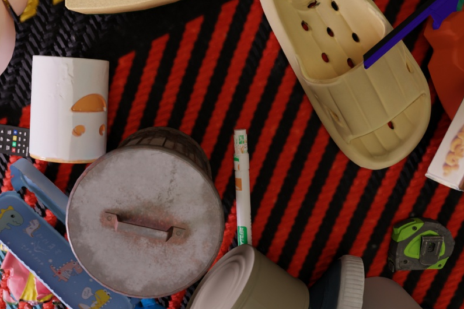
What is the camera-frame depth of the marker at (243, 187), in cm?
61.0
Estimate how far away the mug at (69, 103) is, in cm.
57.0
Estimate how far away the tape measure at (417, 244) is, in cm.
59.8
